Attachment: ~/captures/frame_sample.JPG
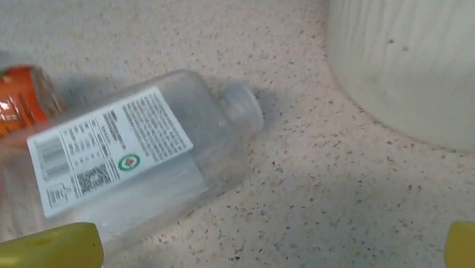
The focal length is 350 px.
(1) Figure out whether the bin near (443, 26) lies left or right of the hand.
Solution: right
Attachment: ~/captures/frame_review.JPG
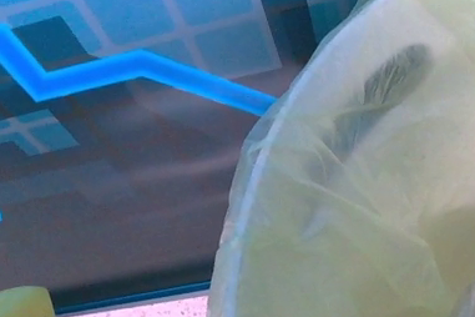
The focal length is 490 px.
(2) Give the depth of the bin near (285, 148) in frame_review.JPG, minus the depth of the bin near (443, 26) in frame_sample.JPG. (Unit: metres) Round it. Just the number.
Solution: -0.05
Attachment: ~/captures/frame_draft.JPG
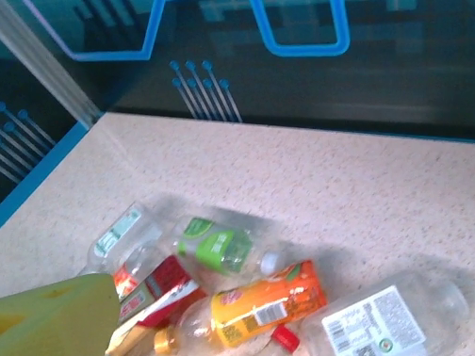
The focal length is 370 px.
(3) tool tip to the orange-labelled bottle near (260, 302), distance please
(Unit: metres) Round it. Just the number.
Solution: 0.33
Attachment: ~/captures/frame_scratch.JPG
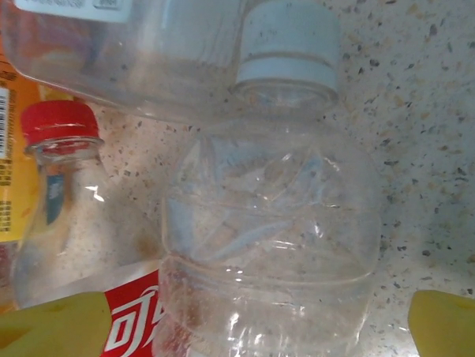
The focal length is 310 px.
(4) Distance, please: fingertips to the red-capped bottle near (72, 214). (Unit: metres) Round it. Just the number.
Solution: 0.15
